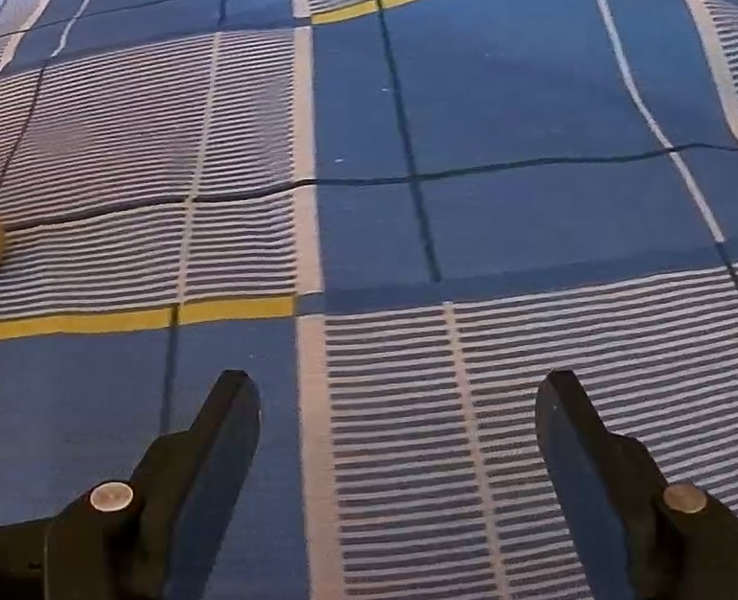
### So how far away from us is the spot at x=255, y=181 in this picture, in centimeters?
20.0 centimeters

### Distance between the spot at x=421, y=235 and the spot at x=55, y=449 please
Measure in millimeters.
128 millimeters

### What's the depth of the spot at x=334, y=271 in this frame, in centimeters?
17.5 centimeters

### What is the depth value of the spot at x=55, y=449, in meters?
0.148 meters

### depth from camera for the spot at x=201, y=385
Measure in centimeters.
15.8 centimeters

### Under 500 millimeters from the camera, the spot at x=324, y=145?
yes

